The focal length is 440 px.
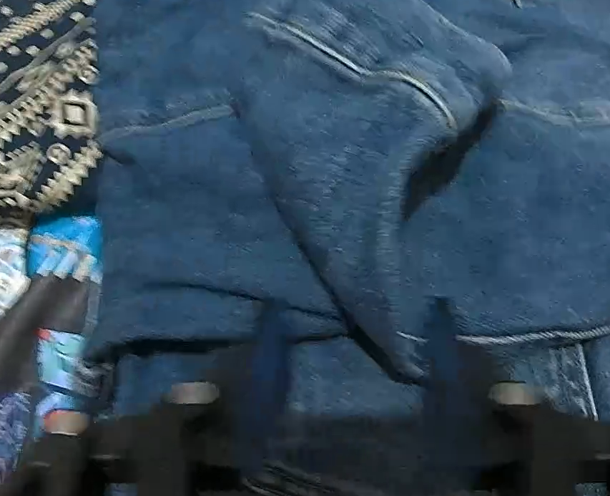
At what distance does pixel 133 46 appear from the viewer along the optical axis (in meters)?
0.202

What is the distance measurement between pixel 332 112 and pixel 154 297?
9.2 centimetres

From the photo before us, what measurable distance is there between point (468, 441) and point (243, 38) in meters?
0.194

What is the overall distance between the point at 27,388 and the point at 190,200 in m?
0.130

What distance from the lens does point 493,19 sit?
0.658ft

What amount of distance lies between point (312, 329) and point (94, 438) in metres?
0.080

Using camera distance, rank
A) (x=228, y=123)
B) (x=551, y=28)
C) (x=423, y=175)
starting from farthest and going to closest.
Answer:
(x=551, y=28) → (x=228, y=123) → (x=423, y=175)

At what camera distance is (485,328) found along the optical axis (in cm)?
13.0

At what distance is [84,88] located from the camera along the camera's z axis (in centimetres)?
22.5

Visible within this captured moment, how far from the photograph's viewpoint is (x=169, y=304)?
0.151m

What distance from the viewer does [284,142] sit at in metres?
0.153

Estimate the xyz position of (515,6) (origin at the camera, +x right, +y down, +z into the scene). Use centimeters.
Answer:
(12.1, -14.0, 20.8)

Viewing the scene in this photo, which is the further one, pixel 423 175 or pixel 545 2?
pixel 545 2

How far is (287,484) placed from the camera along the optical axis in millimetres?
114

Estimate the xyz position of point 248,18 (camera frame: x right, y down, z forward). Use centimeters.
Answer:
(-3.1, -11.3, 19.7)

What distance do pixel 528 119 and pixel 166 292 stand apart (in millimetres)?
160

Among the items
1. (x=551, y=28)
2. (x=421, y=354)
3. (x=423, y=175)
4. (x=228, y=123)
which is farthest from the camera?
(x=551, y=28)

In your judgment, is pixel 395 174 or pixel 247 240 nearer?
pixel 395 174

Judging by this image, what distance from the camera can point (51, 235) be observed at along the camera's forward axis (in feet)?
0.698

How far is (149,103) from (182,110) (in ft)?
0.066

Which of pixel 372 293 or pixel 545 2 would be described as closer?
pixel 372 293

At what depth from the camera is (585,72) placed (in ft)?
0.601

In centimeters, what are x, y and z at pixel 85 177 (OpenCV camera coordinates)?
(-11.7, -3.4, 20.9)
